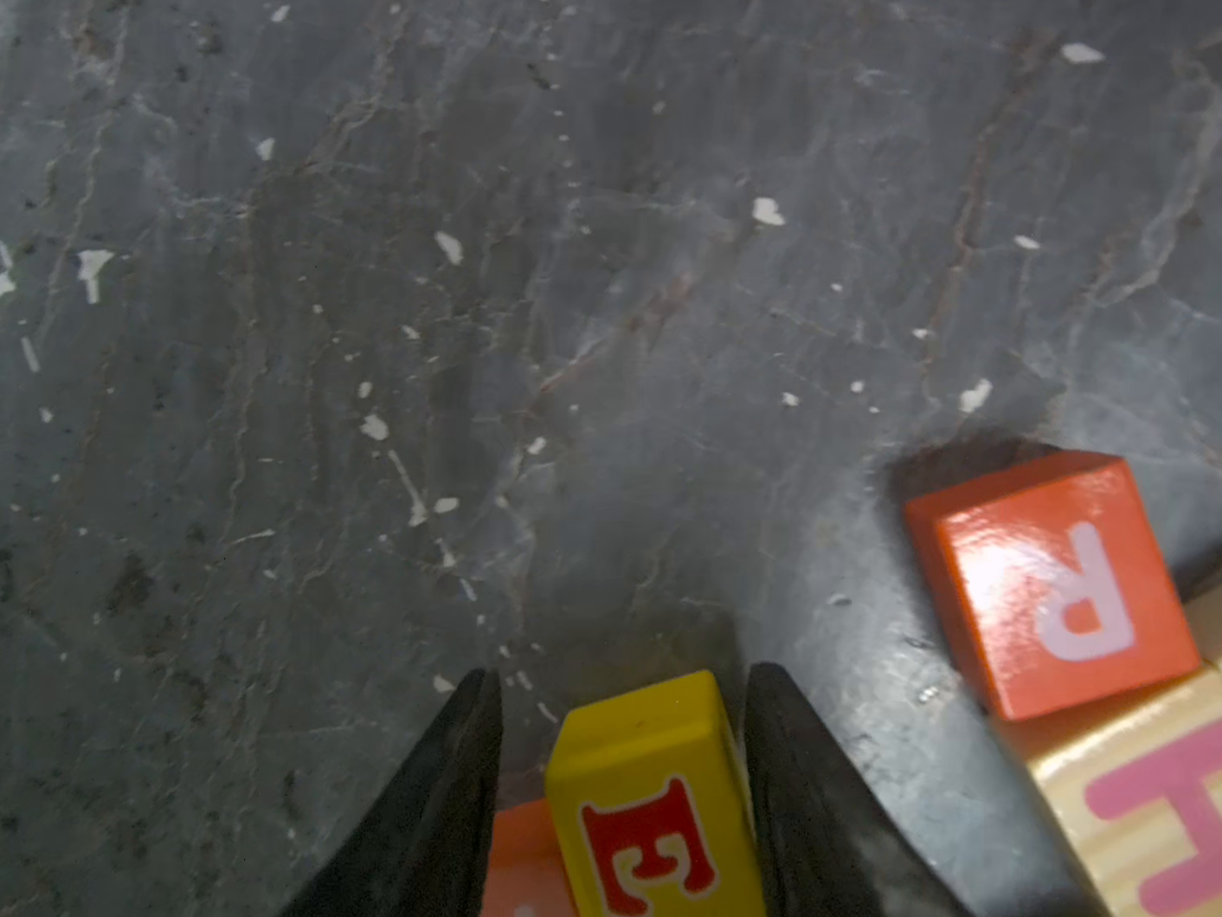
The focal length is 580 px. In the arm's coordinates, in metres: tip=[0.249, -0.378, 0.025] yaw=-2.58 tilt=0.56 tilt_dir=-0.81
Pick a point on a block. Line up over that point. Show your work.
Block: at (684, 876)
Going straight down, the gripper lands at: (629, 680)
Gap right in the picture ≈ 0.011 m
Gap up in the picture ≈ -0.015 m
Picture right, in the arm's axes = (cos(yaw), sin(yaw)) = (cos(-2.58), sin(-2.58)) = (-0.846, -0.533)
Picture up, in the arm's axes = (-sin(yaw), cos(yaw)) = (0.533, -0.846)
Move = gap right × picture right + gap up × picture up = 0.011 × (-0.846, -0.533) + (-0.015) × (0.533, -0.846) = (-0.017, 0.007) m
Goal = tip + move = (0.249, -0.378) + (-0.017, 0.007) = (0.232, -0.371) m
Length of the move = √((-0.017)² + 0.007²) = 0.018 m
Lined up already (within 0.02 m)? 0.018 < 0.02, so yes
